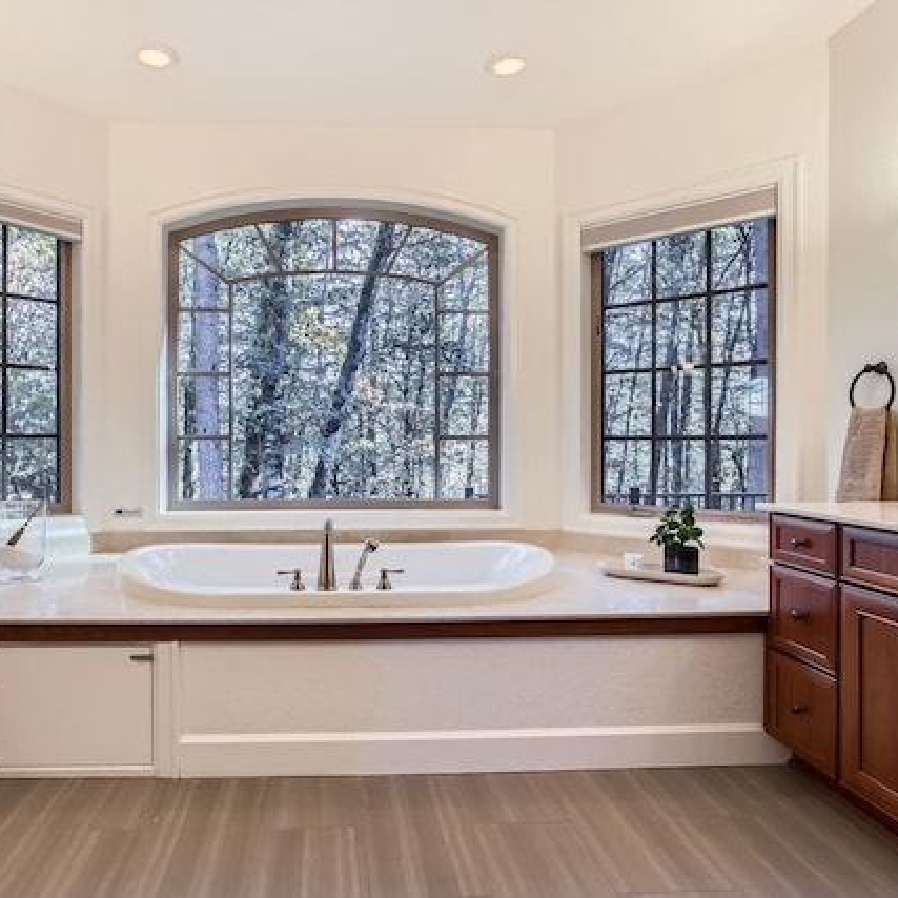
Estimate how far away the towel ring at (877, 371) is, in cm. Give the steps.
Edge pixels: (848, 385), (896, 385)
Actual size ≈ 16.6 cm
Size in the image = 896 − 848 = 48 px
Focal length ≈ 690 px
Distance from the camera = focal length × actual size ÷ size in the image = 690 × 16.6 ÷ 48 = 238.6 cm
